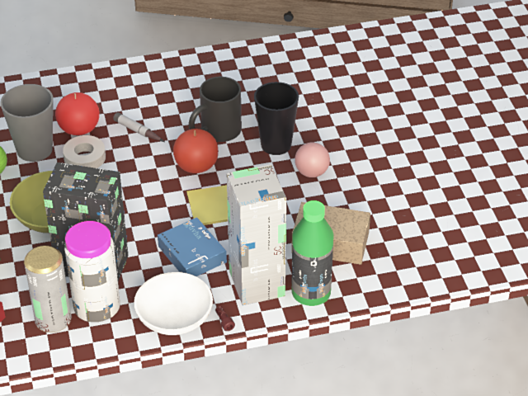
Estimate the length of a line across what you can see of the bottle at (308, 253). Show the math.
True size ≈ 5.8 cm
Opposite edges: (292, 253), (332, 253)
Size in pixels = 332 - 292 = 40 px
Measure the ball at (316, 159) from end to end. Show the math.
True size ≈ 5.5 cm
Opposite edges: (294, 159), (329, 159)
Size in pixels = 329 - 294 = 35 px
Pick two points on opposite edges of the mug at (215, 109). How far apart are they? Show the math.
True size ≈ 10.1 cm
Opposite edges: (215, 77), (215, 138)
Size in pixels = 138 - 77 = 61 px
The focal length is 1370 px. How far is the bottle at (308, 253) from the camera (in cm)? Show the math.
Distance = focal length * true size / size in pixels = 1370 * 5.8 / 40 = 198.7 cm
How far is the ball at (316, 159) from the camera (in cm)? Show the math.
Distance = focal length * true size / size in pixels = 1370 * 5.5 / 35 = 215.3 cm
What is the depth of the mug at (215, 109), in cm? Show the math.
Distance = focal length * true size / size in pixels = 1370 * 10.1 / 61 = 226.8 cm
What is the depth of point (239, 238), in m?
1.93
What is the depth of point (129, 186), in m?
2.21
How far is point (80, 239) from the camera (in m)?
1.91
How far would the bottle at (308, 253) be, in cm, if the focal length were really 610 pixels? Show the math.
Distance = focal length * true size / size in pixels = 610 * 5.8 / 40 = 88.5 cm
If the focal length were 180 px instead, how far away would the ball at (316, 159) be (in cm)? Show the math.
Distance = focal length * true size / size in pixels = 180 * 5.5 / 35 = 28.3 cm
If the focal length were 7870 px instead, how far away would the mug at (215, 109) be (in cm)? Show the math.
Distance = focal length * true size / size in pixels = 7870 * 10.1 / 61 = 1303.1 cm
